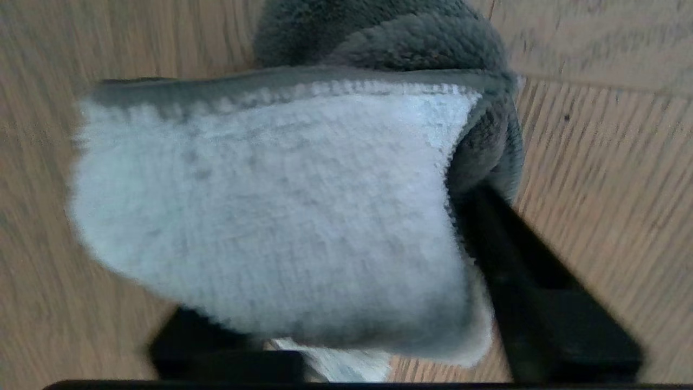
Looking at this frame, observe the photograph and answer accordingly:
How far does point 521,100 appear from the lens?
0.391 ft

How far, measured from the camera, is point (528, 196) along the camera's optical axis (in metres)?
0.134

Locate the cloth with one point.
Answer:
[270,211]

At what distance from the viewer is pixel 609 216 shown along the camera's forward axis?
13.4cm

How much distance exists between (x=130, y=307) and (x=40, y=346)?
0.065 meters

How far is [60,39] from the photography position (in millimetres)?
115

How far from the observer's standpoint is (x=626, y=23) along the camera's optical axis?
105mm

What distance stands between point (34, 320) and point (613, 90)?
27.1 cm

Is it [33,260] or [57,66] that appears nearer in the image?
[57,66]

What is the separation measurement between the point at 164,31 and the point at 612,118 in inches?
5.93

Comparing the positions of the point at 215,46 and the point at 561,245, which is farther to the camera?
the point at 561,245

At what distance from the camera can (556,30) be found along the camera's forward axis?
4.21 inches

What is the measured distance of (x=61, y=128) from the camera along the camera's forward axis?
13.0 cm

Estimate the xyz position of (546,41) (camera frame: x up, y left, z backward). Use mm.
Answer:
(50, -62, -109)

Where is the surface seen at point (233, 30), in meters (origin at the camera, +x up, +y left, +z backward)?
(0.055, 0.037, -0.112)

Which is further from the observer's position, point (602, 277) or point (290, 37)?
point (602, 277)

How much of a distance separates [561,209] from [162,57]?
0.504 ft

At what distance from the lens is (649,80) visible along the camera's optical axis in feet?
0.366
